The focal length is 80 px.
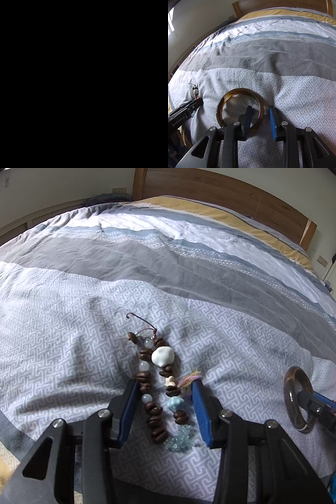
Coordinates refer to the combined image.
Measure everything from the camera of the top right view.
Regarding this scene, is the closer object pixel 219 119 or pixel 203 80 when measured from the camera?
pixel 219 119

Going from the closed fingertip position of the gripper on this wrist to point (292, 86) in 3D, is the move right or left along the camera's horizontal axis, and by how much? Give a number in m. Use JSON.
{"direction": "right", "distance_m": 0.042}

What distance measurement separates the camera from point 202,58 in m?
0.349

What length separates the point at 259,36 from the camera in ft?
0.858

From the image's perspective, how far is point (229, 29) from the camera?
708 mm

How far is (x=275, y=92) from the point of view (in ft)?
0.354

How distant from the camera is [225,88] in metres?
0.142

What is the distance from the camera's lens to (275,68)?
5.12 inches

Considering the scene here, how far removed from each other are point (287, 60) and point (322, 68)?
2.86 inches

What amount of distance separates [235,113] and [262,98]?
4.5cm

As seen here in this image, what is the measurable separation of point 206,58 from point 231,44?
0.421 feet

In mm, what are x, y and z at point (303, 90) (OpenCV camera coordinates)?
(71, 9, 93)

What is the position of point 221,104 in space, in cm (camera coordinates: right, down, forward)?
(-5.0, 3.2, 11.8)

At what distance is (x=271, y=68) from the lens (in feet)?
0.429

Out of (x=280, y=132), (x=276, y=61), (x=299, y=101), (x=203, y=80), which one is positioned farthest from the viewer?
(x=203, y=80)

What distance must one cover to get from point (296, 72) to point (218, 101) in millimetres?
141

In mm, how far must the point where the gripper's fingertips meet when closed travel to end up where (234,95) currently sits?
51

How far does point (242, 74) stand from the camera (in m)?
0.144

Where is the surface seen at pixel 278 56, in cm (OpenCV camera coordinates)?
(5.2, -5.7, 14.9)

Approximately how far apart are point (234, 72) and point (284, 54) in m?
0.111

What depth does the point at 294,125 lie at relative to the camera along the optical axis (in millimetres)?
74

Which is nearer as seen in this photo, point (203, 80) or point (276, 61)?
point (276, 61)

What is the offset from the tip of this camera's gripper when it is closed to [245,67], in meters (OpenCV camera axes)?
(-0.027, -0.076, 0.027)

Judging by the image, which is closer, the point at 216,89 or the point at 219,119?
the point at 219,119

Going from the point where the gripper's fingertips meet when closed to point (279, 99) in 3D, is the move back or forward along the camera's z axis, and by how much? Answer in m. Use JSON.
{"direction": "back", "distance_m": 0.025}

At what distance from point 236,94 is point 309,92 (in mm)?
109

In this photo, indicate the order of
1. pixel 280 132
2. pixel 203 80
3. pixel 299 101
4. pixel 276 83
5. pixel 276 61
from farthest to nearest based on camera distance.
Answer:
pixel 203 80, pixel 276 61, pixel 276 83, pixel 299 101, pixel 280 132
